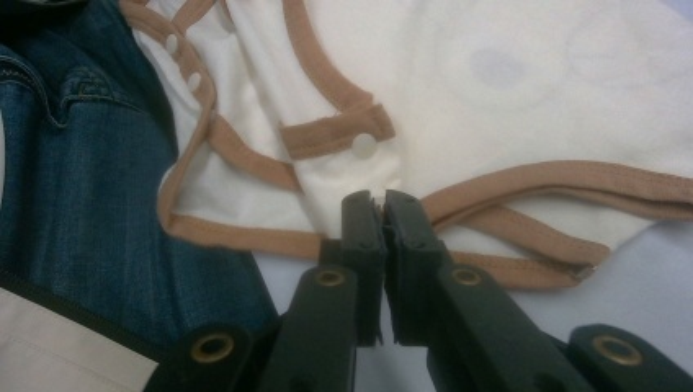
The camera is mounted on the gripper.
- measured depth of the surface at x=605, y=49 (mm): 157
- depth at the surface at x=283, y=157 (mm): 146
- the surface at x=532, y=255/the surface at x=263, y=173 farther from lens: surface at x=263, y=173
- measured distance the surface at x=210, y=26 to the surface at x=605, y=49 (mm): 186
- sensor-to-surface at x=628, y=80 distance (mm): 149
